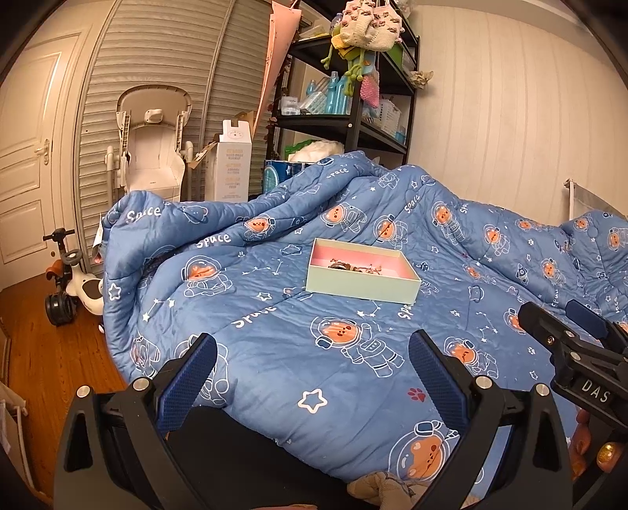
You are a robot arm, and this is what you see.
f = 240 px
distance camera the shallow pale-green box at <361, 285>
400 millimeters or so.
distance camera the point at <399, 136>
1336 millimeters or so.
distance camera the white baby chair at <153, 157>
1098 millimeters or so.
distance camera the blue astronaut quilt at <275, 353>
254 millimeters or so.
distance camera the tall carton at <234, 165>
700 millimeters or so.
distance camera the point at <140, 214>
344 millimeters or so.
